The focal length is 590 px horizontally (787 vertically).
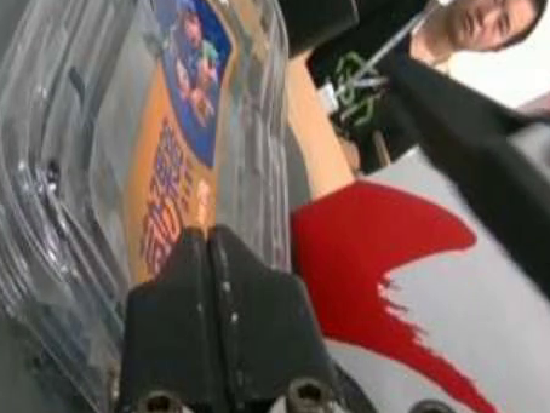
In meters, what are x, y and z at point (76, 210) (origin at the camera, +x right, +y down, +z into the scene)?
(-0.050, 0.001, 0.143)

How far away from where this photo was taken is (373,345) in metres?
0.325

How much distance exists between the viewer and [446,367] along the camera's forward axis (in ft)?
0.997

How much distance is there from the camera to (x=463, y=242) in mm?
328

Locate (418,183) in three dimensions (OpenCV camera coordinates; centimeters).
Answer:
(7.8, -1.0, 35.7)

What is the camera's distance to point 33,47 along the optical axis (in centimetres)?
15.0

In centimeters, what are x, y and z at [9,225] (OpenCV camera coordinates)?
(-6.0, 0.3, 12.6)

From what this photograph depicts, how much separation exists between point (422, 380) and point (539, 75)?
9.377 feet

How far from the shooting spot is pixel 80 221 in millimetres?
143

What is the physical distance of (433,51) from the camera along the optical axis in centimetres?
186.9

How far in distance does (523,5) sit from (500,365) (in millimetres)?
1643

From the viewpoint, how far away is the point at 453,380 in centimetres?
30.0

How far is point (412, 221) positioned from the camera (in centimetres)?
34.6

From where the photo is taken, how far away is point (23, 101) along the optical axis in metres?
0.140

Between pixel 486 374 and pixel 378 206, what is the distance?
0.094 meters
